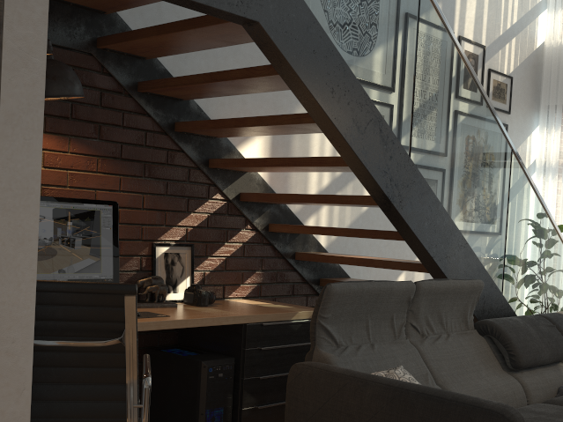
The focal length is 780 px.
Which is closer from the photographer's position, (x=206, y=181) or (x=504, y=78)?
(x=206, y=181)

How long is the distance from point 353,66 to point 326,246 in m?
1.88

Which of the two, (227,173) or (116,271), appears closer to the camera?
(116,271)

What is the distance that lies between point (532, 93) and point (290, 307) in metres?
4.02

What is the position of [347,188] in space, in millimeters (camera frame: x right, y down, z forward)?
(458, -157, 5400)

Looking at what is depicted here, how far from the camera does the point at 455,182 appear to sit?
14.0 feet

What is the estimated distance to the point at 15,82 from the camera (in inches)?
88.7

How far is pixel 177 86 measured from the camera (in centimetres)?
392

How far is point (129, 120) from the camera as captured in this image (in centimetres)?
414

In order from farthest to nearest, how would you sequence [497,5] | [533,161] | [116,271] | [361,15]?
[533,161] > [497,5] > [116,271] > [361,15]

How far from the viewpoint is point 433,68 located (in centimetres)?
407

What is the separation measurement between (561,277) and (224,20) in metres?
3.17

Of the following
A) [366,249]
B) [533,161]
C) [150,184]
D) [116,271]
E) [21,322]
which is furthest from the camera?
[533,161]

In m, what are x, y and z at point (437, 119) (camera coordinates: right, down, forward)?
(0.82, -0.48, 4.11)

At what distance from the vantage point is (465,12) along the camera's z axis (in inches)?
251

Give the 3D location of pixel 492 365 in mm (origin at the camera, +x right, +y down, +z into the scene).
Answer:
(1102, 803, 3984)

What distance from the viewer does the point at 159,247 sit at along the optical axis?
427 cm

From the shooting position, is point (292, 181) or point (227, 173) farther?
point (292, 181)

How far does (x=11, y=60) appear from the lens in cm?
225

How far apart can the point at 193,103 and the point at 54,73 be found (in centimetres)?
113

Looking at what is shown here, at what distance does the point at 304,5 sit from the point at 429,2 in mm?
998

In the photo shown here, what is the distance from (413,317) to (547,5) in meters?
4.66

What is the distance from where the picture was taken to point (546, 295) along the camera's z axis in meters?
5.11
